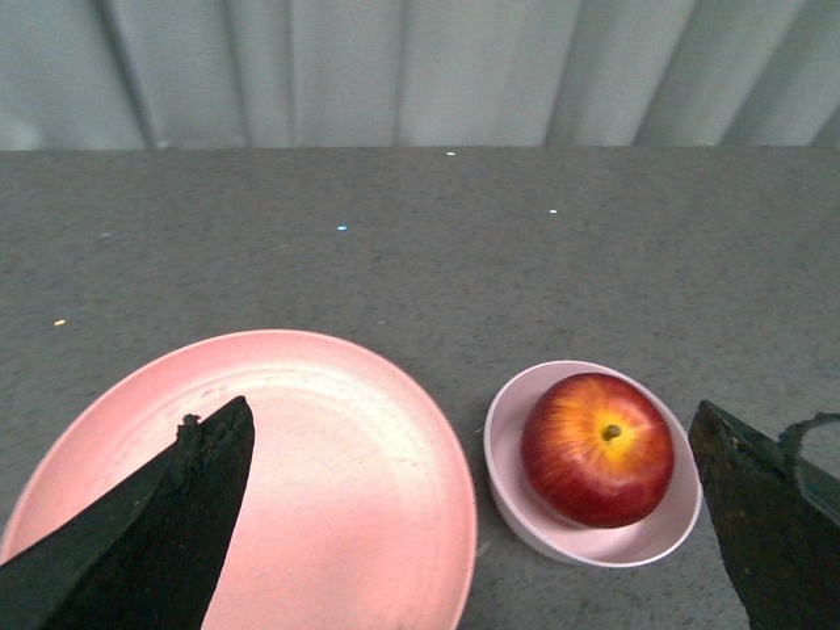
measured fingertip distance to the plate seen at <355, 534>: 8 inches
measured fingertip distance to the apple seen at <596, 445>: 7 inches
the bowl seen at <639, 544> forward separation from fingertips along the gripper's pointing direction: 4 inches
L/R of the bowl seen at <639, 544> w.r.t. gripper: right
wrist cam up-down from the gripper's centerline to the bowl seen at <639, 544>: down 7 inches
